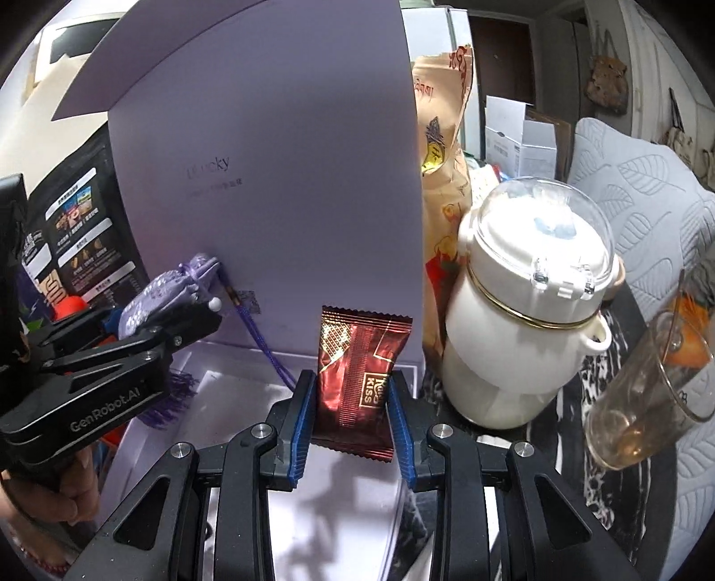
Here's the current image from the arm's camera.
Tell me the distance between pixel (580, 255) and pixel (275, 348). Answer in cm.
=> About 19.5 cm
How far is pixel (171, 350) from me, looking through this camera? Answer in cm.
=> About 11.3 cm
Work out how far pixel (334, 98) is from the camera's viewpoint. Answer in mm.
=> About 91 mm
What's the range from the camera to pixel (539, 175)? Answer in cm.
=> About 41.1 cm
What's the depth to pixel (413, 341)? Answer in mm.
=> About 159 mm
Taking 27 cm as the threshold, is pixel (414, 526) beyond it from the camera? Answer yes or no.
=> No
